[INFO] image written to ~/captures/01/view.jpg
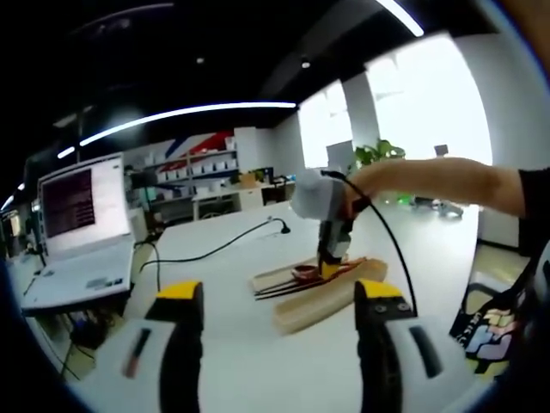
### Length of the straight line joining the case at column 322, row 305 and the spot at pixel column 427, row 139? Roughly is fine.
Approx. 2514 mm.

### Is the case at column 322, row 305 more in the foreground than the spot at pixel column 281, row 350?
No.

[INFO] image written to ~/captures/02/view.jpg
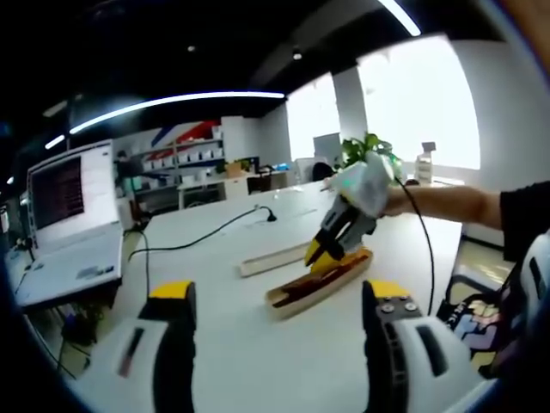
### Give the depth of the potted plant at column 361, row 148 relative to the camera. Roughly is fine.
Approx. 959 mm.

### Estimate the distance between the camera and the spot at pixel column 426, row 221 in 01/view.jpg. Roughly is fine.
Approx. 505 mm.

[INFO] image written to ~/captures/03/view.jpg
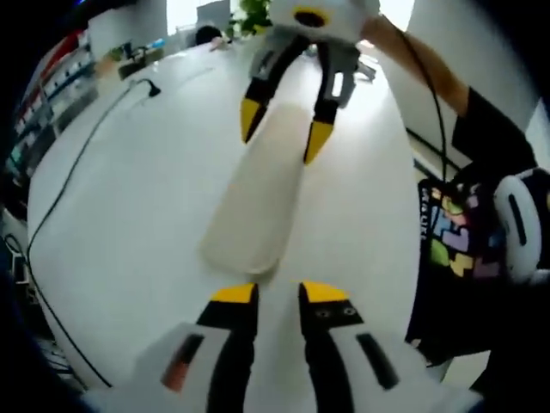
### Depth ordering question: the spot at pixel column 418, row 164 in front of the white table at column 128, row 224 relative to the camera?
No.

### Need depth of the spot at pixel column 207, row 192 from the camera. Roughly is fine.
Approx. 178 mm.

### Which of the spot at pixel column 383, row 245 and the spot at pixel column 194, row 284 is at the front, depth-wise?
The spot at pixel column 194, row 284.

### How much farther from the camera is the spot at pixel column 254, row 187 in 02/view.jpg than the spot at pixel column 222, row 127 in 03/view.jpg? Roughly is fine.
3400 mm.

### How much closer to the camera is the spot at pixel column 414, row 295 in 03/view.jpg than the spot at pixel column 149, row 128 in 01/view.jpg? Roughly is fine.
3681 mm.

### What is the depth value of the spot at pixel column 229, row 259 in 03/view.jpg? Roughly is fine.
Approx. 145 mm.

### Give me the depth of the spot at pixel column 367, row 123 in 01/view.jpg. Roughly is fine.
Approx. 2448 mm.

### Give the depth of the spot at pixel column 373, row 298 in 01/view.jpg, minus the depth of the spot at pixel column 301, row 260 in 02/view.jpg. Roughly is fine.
-318 mm.

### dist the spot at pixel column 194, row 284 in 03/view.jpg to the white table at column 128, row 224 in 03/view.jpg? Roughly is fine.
Approx. 106 mm.

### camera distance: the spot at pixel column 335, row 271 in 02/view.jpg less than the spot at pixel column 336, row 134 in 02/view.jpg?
Yes.

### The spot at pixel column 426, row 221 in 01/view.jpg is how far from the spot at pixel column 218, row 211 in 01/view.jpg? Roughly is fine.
Approx. 4285 mm.

